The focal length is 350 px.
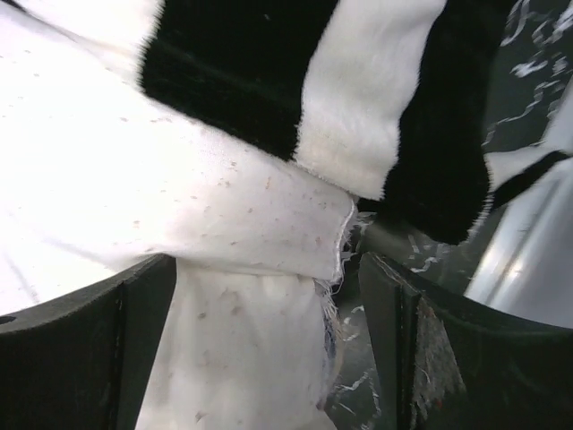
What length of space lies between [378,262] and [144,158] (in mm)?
98

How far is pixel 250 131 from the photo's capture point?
141 mm

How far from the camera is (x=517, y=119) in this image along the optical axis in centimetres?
29.9

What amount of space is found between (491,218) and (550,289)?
77 millimetres

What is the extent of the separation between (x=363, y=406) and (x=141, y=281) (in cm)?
28.8

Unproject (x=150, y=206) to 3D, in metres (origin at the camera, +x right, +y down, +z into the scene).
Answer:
(-0.054, -0.005, 0.140)

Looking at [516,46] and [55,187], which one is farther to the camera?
[516,46]

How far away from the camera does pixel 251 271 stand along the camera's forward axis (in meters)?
0.163

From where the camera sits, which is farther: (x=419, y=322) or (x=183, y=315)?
(x=183, y=315)

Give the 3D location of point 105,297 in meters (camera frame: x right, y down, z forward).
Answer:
(-0.048, 0.021, 0.091)

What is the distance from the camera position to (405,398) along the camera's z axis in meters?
0.100

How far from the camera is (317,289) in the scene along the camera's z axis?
0.600ft

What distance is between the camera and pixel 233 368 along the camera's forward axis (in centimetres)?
16.2

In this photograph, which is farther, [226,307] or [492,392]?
[226,307]

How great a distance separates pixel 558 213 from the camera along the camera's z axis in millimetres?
303

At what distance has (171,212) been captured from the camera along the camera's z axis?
0.142 m

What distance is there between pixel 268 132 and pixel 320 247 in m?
0.064

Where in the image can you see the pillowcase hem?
(358, 116)
